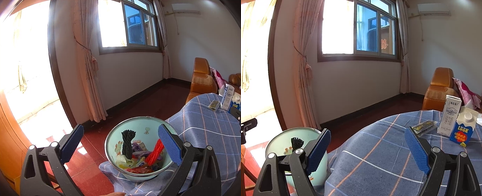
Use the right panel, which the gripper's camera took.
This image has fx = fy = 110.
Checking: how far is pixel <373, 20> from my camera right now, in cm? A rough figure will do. 159 centimeters
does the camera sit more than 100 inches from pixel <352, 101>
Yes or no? no
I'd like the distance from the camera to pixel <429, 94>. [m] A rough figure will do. 0.96 meters
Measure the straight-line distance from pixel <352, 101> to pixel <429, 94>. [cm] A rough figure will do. 105 centimeters
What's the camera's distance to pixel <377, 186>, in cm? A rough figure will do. 15 centimeters
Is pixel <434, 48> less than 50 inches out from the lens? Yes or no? no
